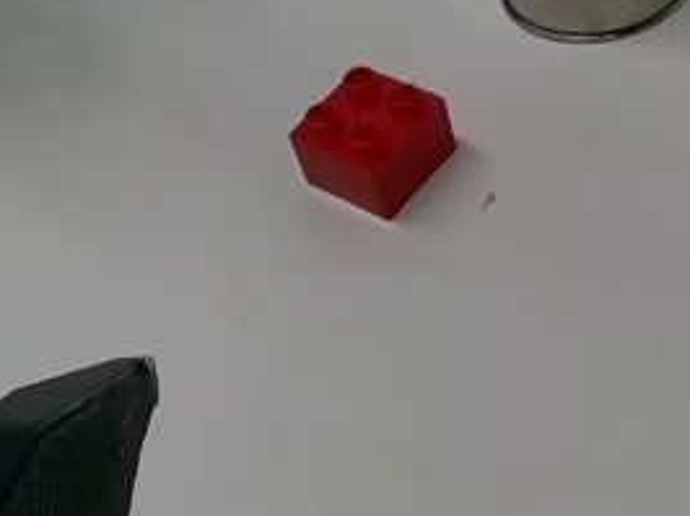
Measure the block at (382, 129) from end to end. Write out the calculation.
True size ≈ 3.7 cm
Endpoints: (326, 191), (419, 89)
Size in the image = √((419 - 326)² + (191 - 89)²) = 138 px
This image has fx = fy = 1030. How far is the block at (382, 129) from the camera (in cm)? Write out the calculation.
Depth = focal length · true size / size in the image = 1030 · 3.7 / 138 = 27.6 cm
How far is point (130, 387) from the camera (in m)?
0.10
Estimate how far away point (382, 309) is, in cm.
25.5
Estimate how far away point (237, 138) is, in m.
0.30
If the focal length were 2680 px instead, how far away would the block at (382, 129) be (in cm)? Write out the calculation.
Depth = focal length · true size / size in the image = 2680 · 3.7 / 138 = 71.9 cm
